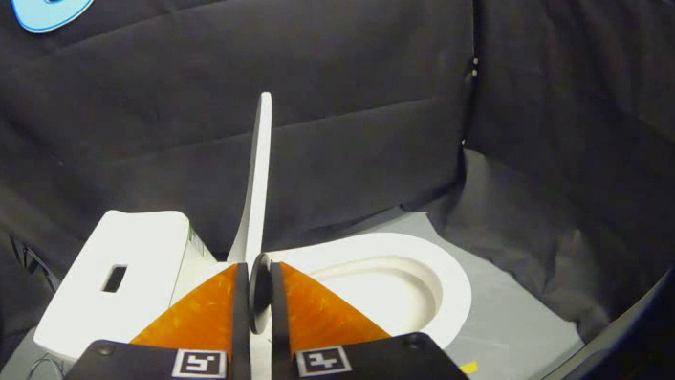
- In three-dimensional space, how far apart are the spot at pixel (x=124, y=137) and the spot at pixel (x=244, y=170)?
A) 812 millimetres
B) 388 millimetres
C) 1698 millimetres
- B)
- How much more remote from the camera is the spot at pixel (x=244, y=170) than the spot at pixel (x=132, y=20)?
A) 764 millimetres
B) 1409 millimetres
C) 414 millimetres
- C)
- Nearer to camera: the spot at pixel (x=294, y=150), or the spot at pixel (x=106, y=233)?
A) the spot at pixel (x=294, y=150)
B) the spot at pixel (x=106, y=233)
- B)
- camera to the spot at pixel (x=205, y=171) distance pls
A) 884 millimetres
B) 1474 millimetres
- A)
- ok so the spot at pixel (x=124, y=137) and the spot at pixel (x=149, y=290), which one is further away from the camera in this shot
A) the spot at pixel (x=124, y=137)
B) the spot at pixel (x=149, y=290)
- A)
